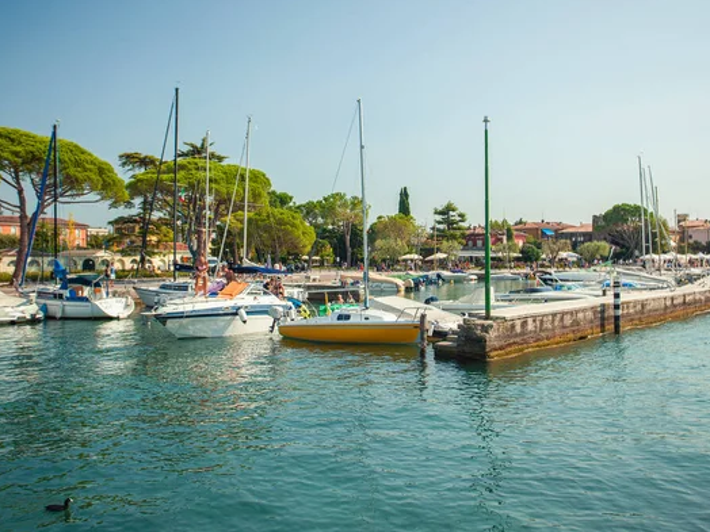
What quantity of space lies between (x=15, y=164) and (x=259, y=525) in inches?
1710

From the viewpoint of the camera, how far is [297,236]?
72658 millimetres

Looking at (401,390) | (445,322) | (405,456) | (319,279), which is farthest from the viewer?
(319,279)

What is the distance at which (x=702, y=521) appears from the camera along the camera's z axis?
888 centimetres

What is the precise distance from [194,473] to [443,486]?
14.0 feet

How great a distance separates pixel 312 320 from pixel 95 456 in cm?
1363

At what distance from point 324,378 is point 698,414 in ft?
31.7

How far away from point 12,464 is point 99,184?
39.7m

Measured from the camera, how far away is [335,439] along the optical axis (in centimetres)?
1278

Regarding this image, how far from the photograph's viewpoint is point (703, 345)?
25146 millimetres

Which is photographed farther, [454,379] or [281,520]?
[454,379]

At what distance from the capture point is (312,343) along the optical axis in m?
25.1

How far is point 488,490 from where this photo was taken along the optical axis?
399 inches

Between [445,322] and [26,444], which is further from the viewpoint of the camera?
[445,322]

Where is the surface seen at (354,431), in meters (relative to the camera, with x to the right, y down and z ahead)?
(-0.01, 3.43, 13.31)

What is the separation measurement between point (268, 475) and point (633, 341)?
20436 mm

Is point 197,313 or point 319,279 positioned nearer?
point 197,313

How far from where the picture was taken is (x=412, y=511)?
9371mm

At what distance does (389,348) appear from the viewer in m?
23.6

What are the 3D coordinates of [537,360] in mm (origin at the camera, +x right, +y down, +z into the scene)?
(6175, 3216, 21604)

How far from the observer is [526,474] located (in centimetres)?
1077

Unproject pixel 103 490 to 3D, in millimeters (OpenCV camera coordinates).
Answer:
(-4023, 3603, 10357)

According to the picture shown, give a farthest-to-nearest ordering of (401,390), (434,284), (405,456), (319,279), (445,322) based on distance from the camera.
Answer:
(434,284) > (319,279) > (445,322) > (401,390) > (405,456)
